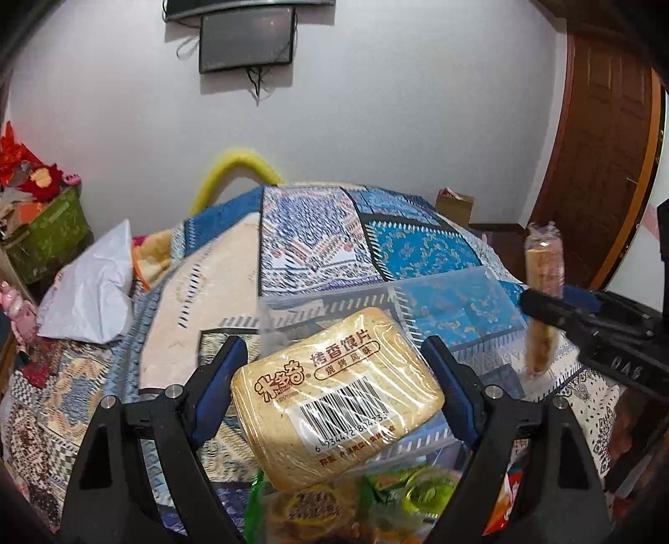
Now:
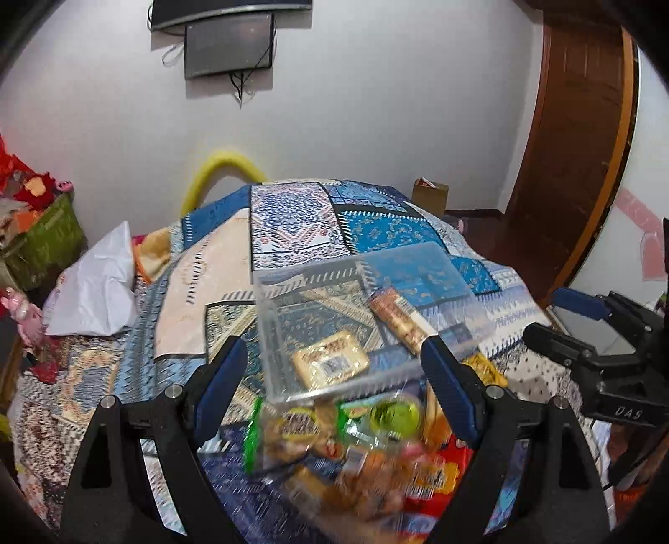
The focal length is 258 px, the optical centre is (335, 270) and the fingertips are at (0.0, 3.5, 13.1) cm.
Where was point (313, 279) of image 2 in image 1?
[335, 306]
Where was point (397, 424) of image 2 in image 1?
[436, 504]
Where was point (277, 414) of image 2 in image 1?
[286, 495]
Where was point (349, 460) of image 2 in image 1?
out of view
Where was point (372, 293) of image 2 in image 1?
[407, 326]
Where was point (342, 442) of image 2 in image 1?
[368, 522]
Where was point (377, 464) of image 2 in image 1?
out of view
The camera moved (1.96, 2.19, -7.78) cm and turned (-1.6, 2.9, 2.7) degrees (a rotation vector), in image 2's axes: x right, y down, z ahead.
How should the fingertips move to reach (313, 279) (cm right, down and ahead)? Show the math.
Match in image 1: (335, 306)
Lens distortion: small
Without the rotation = (335, 306) rotated by (1.6, -2.9, -2.7) degrees = (323, 299)
Shift in y = 299 - 279 = 20 px
Pixels from centre = 299 - 270 = 29 px
Depth = (focal length * move down - pixels from centre * move ahead) / shift = (258 * 2.19 - 29 * (-7.78)) / 20 = (565.02 - (-225.62)) / 20 = 790.64 / 20 = 39.5 cm
Right of the camera = (x - centre x) * depth / focal length = (313 - 335) * 39.5 / 258 = -3.4 cm
Down from the camera = (y - centre y) * depth / focal length = (279 - 270) * 39.5 / 258 = 1.4 cm
From the fingertips = (right, down, depth) - fingertips = (-3.4, 1.4, 39.5) - (0.0, 3.5, 13.1) = (-3.4, -2.1, 26.4) cm
Between the fingers? no
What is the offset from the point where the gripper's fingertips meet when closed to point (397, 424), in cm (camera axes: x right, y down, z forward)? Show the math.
Match in image 1: (436, 504)
Lens distortion: too large to triangulate
Depth ~ 20.3 cm
Right of the camera ~ 5.7 cm
Down from the camera ~ 14.3 cm
From the fingertips = (right, down, depth) - fingertips = (5.7, 14.3, 20.3) - (0.0, 3.5, 13.1) = (5.7, 10.8, 7.2) cm
Between the fingers? no
